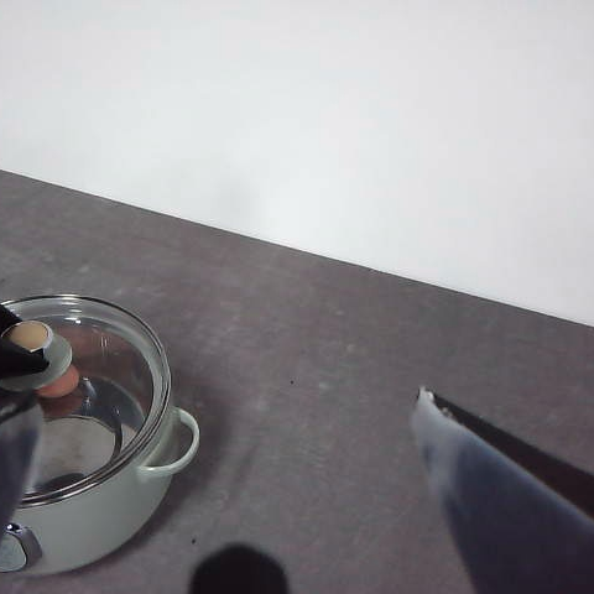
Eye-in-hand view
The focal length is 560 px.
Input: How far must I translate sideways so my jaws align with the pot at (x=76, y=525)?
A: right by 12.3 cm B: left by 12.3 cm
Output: B
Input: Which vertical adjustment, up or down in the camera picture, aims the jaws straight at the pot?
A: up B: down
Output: B
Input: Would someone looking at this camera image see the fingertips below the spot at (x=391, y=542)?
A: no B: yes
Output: A
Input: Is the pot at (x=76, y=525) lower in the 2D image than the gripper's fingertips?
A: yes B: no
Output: A
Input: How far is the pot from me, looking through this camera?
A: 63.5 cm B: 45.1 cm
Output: B
